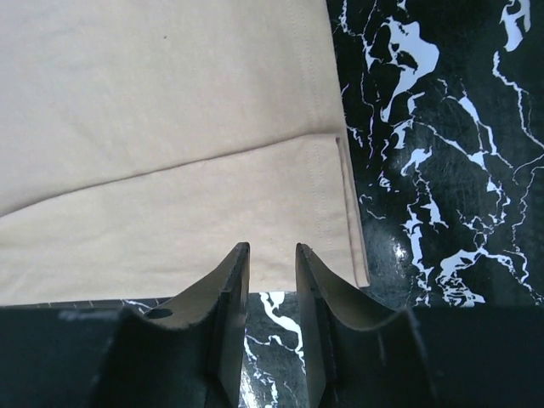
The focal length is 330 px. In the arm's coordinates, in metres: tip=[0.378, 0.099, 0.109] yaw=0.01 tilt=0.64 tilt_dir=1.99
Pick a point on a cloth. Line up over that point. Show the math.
Cloth: at (131, 98)
Where the gripper would land: (310, 199)
Offset right in the image ~ -0.138 m
Offset up in the image ~ 0.070 m
Image right, in the arm's axes = (cos(yaw), sin(yaw)) = (cos(0.01), sin(0.01)) = (1.000, 0.010)
Image up, in the arm's axes = (-sin(yaw), cos(yaw)) = (-0.010, 1.000)
Move = offset right * image right + offset up * image up = -0.138 * (1.000, 0.010) + 0.070 * (-0.010, 1.000) = (-0.139, 0.069) m
Target = tip + move = (0.378, 0.099) + (-0.139, 0.069) = (0.239, 0.168) m
Distance to move = sqrt((-0.139)**2 + 0.069**2) = 0.155 m
Lined up before moving (within 0.02 m)? 0.155 >= 0.02, so no
